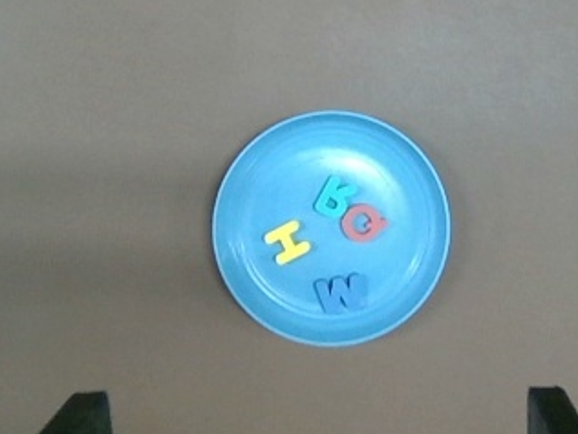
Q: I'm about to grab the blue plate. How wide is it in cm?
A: 19.6
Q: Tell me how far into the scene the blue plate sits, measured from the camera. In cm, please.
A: 60.0
